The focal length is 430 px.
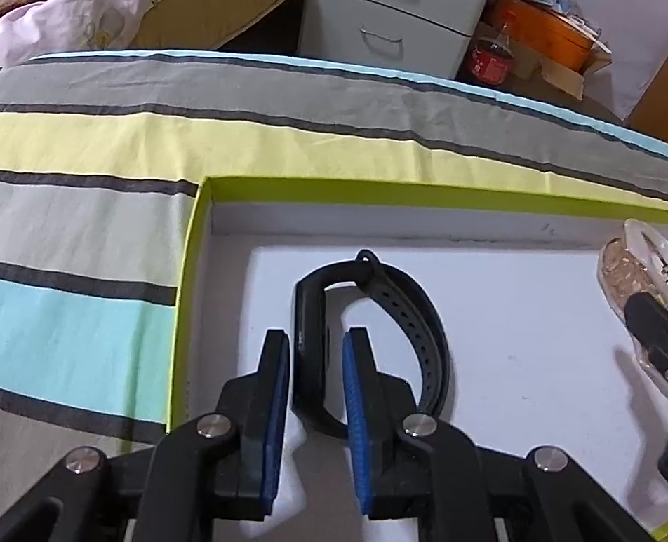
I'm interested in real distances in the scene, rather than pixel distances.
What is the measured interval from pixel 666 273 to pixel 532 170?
106mm

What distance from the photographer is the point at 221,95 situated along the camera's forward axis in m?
0.214

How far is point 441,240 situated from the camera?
18.6 cm

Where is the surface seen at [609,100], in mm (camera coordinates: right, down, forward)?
(930, -540, 1143)

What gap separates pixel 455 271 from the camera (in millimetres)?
180

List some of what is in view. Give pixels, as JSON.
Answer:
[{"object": "black rubber wristband", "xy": [375, 344]}, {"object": "hair clip", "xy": [625, 271]}]

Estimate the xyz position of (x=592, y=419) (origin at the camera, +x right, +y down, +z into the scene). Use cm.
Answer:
(11.2, 6.7, 15.6)

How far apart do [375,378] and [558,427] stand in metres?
0.107

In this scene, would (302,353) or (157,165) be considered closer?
(302,353)

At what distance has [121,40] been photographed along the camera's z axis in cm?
41.8

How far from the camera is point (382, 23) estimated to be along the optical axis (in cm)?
82.9

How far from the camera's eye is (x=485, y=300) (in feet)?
0.577

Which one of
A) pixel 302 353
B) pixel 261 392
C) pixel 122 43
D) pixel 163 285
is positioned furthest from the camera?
pixel 122 43

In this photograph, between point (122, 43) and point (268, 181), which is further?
point (122, 43)

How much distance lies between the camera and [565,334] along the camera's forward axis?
0.175 meters

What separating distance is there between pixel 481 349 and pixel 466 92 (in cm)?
17.6

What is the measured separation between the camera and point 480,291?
178 mm

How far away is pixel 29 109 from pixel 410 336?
23.2 cm
